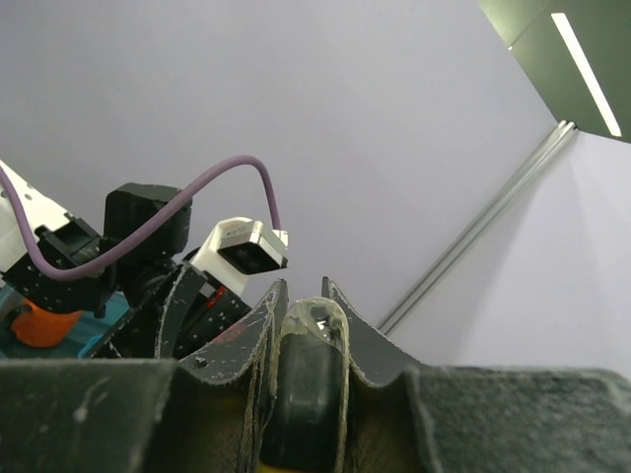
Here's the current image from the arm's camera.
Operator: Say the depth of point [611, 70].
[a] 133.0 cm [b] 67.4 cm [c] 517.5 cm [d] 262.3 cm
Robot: d
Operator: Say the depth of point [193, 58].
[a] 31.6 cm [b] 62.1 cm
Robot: b
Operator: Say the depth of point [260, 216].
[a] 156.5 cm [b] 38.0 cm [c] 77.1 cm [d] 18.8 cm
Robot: c
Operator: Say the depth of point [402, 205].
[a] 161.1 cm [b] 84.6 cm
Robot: b
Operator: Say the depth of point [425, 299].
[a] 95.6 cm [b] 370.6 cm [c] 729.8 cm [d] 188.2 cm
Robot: a
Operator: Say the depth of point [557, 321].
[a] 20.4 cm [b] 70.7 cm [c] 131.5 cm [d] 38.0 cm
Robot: b
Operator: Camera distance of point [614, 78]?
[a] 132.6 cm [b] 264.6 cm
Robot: b
